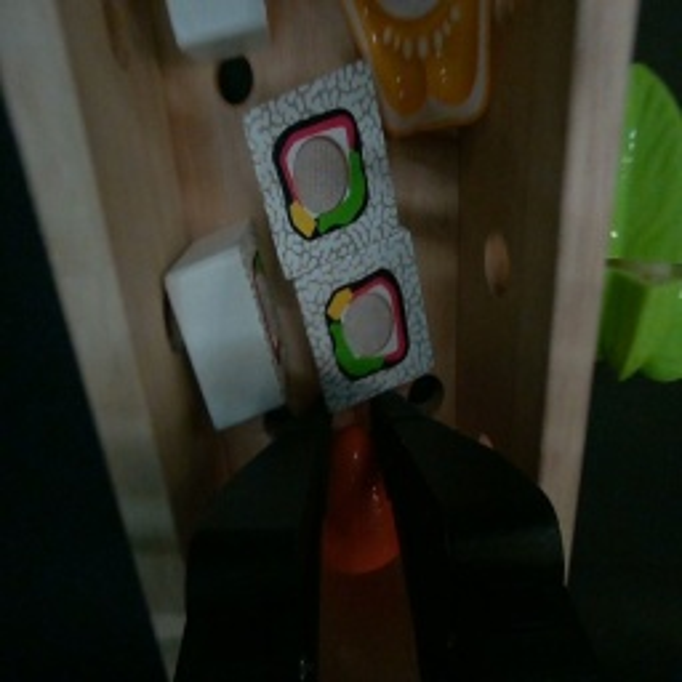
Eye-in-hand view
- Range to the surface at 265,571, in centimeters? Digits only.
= 7
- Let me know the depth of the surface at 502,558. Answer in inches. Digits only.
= 3
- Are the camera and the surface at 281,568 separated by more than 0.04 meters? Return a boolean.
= True
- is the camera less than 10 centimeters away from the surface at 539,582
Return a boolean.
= True
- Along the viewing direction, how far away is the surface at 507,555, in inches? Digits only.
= 3
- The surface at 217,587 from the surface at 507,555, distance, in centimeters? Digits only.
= 5
